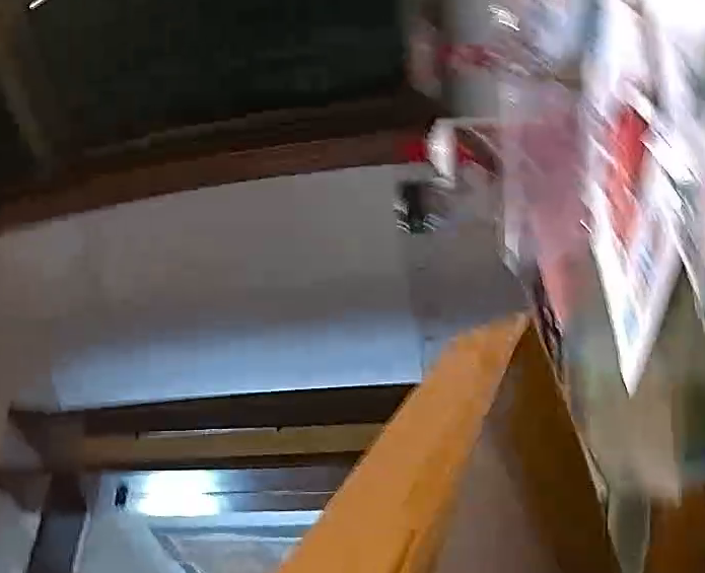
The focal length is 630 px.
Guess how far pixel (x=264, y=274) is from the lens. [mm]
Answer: 1935 millimetres
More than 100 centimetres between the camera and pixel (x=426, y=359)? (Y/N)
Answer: Y
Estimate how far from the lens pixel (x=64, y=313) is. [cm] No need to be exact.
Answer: 213 centimetres
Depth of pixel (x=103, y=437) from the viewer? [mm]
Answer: 2205 millimetres
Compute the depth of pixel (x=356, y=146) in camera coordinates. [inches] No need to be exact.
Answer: 65 inches
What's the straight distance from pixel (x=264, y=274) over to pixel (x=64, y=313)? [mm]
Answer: 806 millimetres
